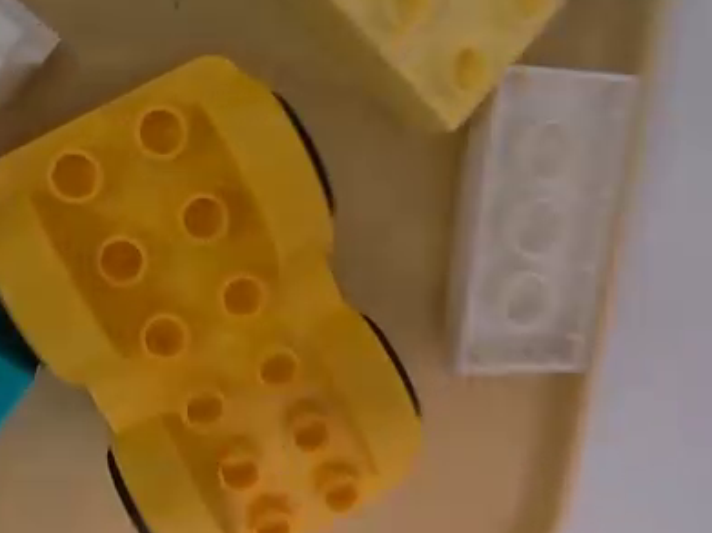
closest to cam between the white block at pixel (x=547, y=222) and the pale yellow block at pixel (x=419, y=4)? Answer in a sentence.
The pale yellow block is nearer.

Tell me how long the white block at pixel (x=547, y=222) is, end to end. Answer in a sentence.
It measures roughly 6.5 centimetres.

